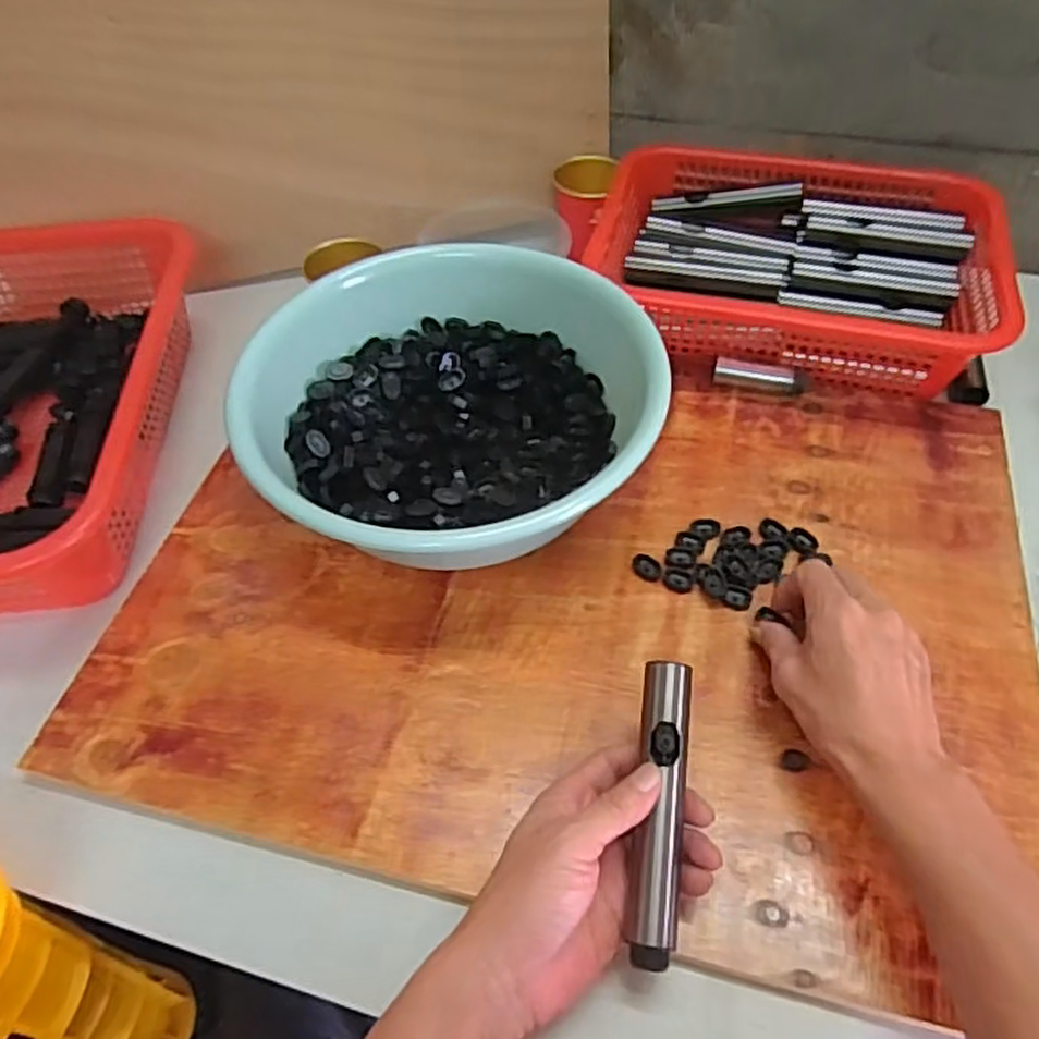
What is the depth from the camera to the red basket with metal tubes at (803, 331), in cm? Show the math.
Opposite edges: (584, 251), (1025, 323)
Physical size parallel to the image plane ≈ 39.5 cm
Apparent size = √((1025 − 584)² + (323 − 251)²) = 447 px
Focal length ≈ 780 px
Distance = focal length × physical size / apparent size = 780 × 39.5 / 447 = 68.9 cm
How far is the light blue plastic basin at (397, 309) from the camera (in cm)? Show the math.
Opposite edges: (226, 401), (671, 401)
Physical size parallel to the image plane ≈ 33.4 cm
Apparent size = 671 − 226 = 445 px
Distance = focal length × physical size / apparent size = 780 × 33.4 / 445 = 58.5 cm
